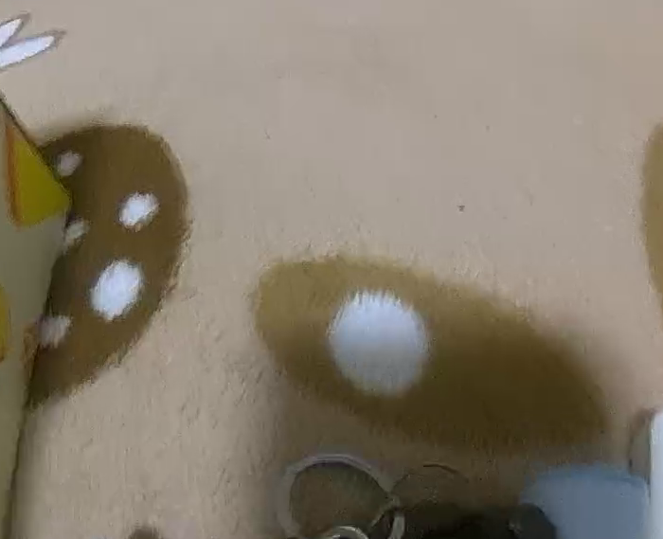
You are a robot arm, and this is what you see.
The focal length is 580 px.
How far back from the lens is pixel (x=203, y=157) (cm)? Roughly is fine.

19 centimetres

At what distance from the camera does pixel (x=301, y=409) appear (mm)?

137 millimetres

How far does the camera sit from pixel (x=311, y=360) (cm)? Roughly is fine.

14 centimetres

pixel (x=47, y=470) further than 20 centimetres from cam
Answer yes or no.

no

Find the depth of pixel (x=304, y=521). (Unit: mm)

121 millimetres

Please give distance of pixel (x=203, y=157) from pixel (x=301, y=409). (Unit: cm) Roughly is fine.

10 centimetres

